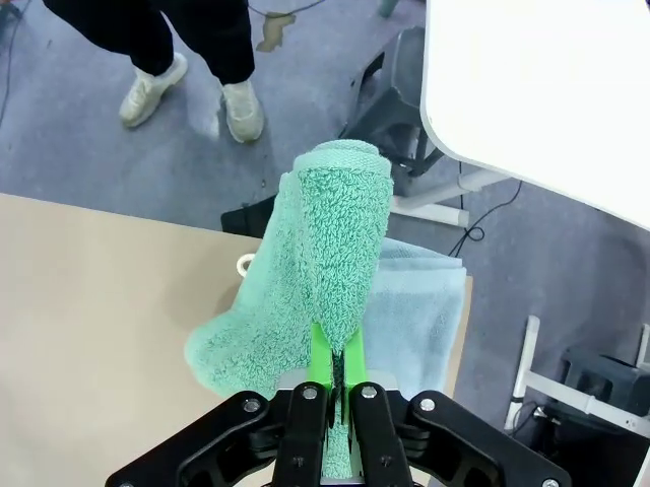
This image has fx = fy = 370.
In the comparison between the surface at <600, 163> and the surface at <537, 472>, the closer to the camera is the surface at <537, 472>.
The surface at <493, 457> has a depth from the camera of 74 mm.
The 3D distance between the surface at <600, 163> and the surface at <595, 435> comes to 1331 mm.
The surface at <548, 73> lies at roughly 387 mm from the camera.
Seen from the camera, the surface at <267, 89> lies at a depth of 1190 mm.
